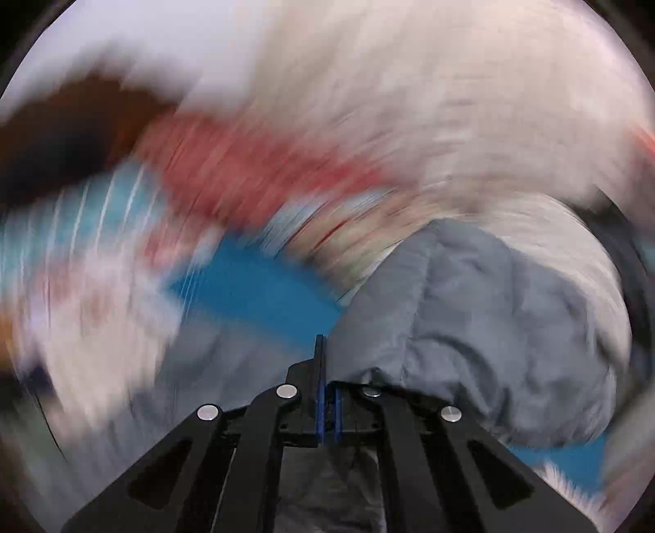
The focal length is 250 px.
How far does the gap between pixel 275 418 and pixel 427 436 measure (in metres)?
0.048

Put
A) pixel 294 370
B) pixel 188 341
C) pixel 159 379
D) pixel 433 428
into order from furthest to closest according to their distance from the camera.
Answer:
pixel 188 341
pixel 159 379
pixel 294 370
pixel 433 428

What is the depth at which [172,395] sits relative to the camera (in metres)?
0.193

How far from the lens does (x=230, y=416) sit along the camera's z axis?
7.0cm

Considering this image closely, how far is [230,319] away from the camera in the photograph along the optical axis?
27.3 cm

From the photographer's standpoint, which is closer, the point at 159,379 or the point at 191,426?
the point at 191,426

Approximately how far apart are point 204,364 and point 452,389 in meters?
0.229

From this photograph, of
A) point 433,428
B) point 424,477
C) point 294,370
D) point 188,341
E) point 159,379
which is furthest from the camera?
point 188,341

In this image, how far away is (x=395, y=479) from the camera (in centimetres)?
4.5

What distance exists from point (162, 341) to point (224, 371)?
8.4 centimetres

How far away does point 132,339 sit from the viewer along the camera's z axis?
217 mm

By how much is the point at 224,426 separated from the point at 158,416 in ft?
0.636

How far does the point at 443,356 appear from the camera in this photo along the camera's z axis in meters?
0.081

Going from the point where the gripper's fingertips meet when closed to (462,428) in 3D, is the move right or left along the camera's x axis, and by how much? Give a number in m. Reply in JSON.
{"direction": "right", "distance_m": 0.039}

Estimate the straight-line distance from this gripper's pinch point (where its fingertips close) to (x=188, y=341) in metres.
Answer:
0.189

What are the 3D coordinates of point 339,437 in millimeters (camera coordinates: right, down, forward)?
(4, 50, 68)

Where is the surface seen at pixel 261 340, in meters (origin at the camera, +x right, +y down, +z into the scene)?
(-0.073, 0.067, 0.263)

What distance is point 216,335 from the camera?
0.826 feet

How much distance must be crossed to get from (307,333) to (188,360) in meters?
0.139

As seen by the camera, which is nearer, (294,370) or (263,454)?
(263,454)

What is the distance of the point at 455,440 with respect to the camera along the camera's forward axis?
5.3 centimetres

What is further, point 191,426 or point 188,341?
point 188,341

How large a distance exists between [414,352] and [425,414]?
0.023 meters

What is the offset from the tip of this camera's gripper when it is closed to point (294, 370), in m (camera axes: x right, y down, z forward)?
(-0.015, 0.001, -0.032)

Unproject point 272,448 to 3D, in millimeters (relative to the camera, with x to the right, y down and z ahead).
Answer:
(-15, 46, 56)

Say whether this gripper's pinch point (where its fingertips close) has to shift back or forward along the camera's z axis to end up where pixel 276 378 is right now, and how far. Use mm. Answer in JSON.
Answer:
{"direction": "forward", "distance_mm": 103}

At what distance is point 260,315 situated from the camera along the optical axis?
291 mm
